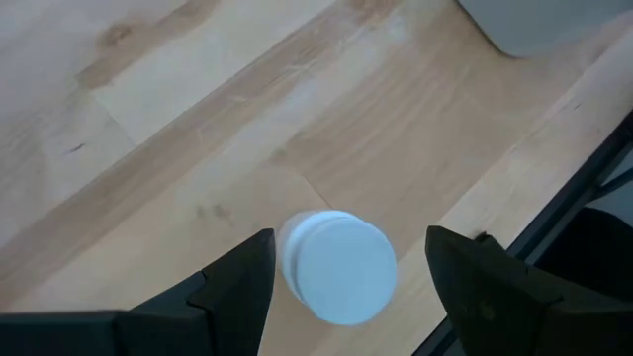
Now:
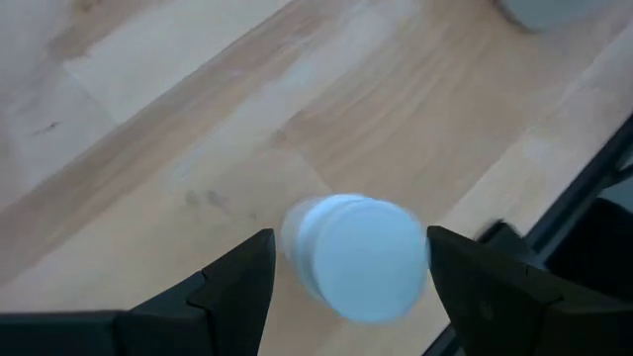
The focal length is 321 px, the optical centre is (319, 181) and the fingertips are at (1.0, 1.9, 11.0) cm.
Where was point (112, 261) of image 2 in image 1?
[127, 268]
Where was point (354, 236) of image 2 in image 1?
[337, 246]
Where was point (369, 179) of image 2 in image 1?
[361, 193]
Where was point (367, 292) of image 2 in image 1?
[348, 294]
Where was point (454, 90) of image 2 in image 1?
[443, 110]
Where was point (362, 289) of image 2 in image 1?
[343, 291]
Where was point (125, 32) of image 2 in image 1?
[144, 63]
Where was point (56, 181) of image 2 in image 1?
[82, 195]
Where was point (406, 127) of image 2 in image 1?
[397, 144]
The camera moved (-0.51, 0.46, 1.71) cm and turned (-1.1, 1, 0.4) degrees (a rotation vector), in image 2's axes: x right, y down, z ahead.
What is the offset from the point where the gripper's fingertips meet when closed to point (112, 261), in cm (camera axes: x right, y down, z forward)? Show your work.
Match in image 1: (127, 268)
Lens distortion: small
Without the rotation = (127, 268) rotated by (1.1, -1, -0.4) degrees = (121, 264)
Shift in x = 121 - 112 = 9 px, too small to triangulate
Depth ~ 14.6 cm
Right of the camera = (x - centre x) * depth / focal length = (112 - 319) * 14.6 / 321 = -9.4 cm
Down from the camera = (y - centre y) * depth / focal length = (261 - 181) * 14.6 / 321 = 3.6 cm
From the fingertips = (right, down, depth) - fingertips = (-9.4, 3.6, 14.6) - (1.0, 1.9, 11.0) = (-10.4, 1.7, 3.6) cm
If I closed now, would that point be between the fingertips? no
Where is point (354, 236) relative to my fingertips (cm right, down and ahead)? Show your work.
Match in image 1: (337, 246)
Lens distortion: small
Without the rotation = (337, 246) rotated by (1.1, -1, -0.4) degrees = (332, 239)
Shift in x = 332 - 354 = -22 px
Pixels from centre = 332 - 319 = 13 px
Depth = (focal length * move right - pixels from centre * move ahead) / shift = (321 * (-0.51) - 13 * 1.71) / (-22) = (-163.71 - 22.23) / (-22) = -185.94 / (-22) = 8.5 cm
Right of the camera = (x - centre x) * depth / focal length = (354 - 319) * 8.5 / 321 = 0.9 cm
Down from the camera = (y - centre y) * depth / focal length = (236 - 181) * 8.5 / 321 = 1.5 cm
From the fingertips = (right, down, depth) - fingertips = (0.9, 1.5, 8.5) - (1.0, 1.9, 11.0) = (-0.1, -0.4, -2.5) cm
If I closed now, would that point be between the fingertips? maybe
